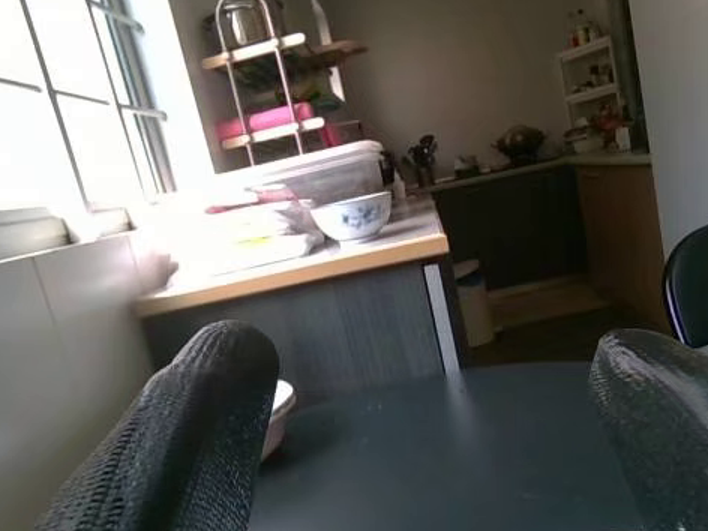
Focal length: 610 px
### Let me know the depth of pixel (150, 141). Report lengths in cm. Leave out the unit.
115.3

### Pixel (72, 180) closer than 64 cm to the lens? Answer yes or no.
no

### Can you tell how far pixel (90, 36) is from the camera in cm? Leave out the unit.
102.8

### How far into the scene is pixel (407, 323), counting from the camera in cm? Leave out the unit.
79.6

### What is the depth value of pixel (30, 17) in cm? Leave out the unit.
90.5

